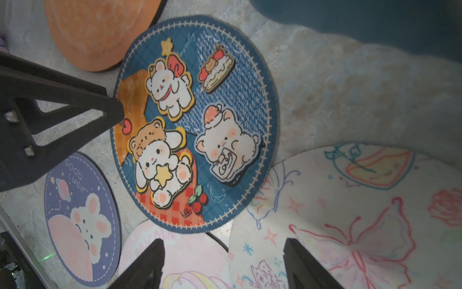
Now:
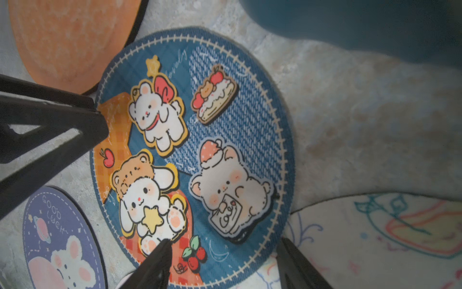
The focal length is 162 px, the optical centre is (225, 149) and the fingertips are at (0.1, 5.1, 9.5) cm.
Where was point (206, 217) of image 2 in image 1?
[208, 168]
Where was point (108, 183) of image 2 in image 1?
[126, 147]
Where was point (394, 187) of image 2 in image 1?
[354, 139]
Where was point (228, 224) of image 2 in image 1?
[226, 172]
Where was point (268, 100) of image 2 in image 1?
[257, 71]
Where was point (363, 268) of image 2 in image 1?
[328, 202]
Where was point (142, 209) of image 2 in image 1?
[154, 167]
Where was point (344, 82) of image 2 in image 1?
[322, 59]
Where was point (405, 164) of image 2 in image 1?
[361, 121]
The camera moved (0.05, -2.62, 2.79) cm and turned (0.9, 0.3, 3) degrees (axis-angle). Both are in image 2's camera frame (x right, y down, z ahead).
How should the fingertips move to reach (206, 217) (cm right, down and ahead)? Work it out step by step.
In image 1: (208, 168)
Lens distortion: small, but non-square pixels can throw off triangulation
Depth ≈ 11.7 cm
Right of the camera ≈ -1.4 cm
Down from the camera ≈ 4.5 cm
From the fingertips = (right, down, depth) - fingertips = (-1.4, 4.5, 11.7) - (0.1, 5.1, 9.5) = (-1.5, -0.6, 2.2) cm
Is that point where the fingertips would close? no
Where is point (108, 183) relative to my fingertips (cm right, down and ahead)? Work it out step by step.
In image 1: (126, 147)
Lens distortion: small, but non-square pixels can throw off triangulation
Depth ≈ 15.4 cm
Right of the camera ≈ -11.1 cm
Down from the camera ≈ 3.0 cm
From the fingertips = (right, down, depth) - fingertips = (-11.1, 3.0, 15.4) - (0.1, 5.1, 9.5) = (-11.2, -2.1, 5.9) cm
Is that point where the fingertips would close? no
